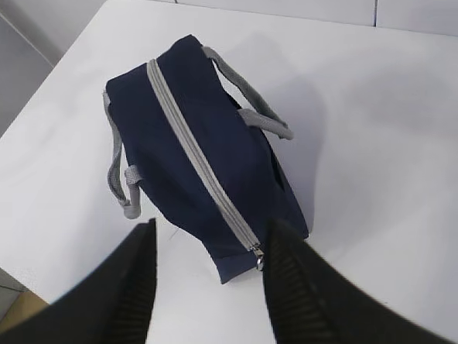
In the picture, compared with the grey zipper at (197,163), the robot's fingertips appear lower.
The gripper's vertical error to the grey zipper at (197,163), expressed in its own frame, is 3 in down.
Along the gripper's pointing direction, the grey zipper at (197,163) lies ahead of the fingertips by 9 in.
